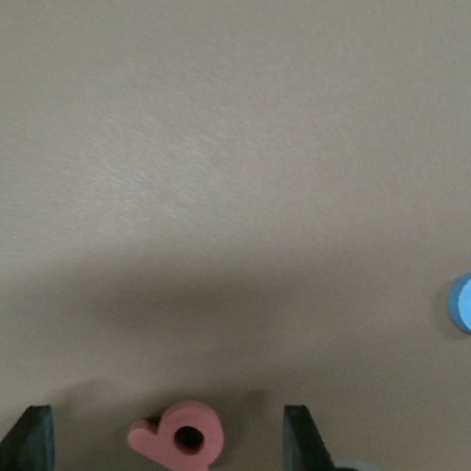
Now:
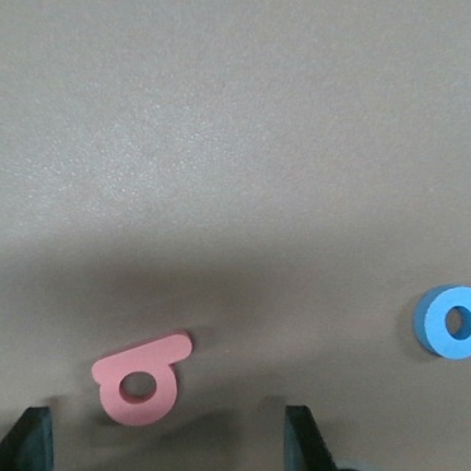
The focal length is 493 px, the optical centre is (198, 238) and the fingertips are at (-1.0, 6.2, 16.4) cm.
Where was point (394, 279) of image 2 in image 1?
[428, 268]
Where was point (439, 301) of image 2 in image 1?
[470, 285]
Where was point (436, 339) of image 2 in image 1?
[468, 319]
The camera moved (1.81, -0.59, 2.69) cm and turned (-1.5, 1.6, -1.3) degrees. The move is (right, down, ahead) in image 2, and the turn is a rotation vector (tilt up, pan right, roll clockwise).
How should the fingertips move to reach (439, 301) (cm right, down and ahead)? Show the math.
Same point in image 1: (470, 285)
Lens distortion: small
Without the rotation = (470, 285) rotated by (1.5, -1.6, 1.3) degrees = (451, 277)
Disparity in y = 277 - 301 = -24 px
Pixels from centre = 277 - 238 = 39 px
Depth = (focal length * move down - pixels from centre * move ahead) / disparity = (493 * (-0.59) - 39 * 2.69) / (-24) = (-290.87 - 104.91) / (-24) = -395.78 / (-24) = 16.5 cm
Right of the camera = (x - centre x) * depth / focal length = (439 - 198) * 16.5 / 493 = 8.1 cm
Down from the camera = (y - centre y) * depth / focal length = (301 - 238) * 16.5 / 493 = 2.1 cm
From the fingertips = (right, down, depth) - fingertips = (8.1, 2.1, 16.5) - (-1.0, 6.2, 16.4) = (9.1, -4.1, 0.1) cm
Between the fingers? no
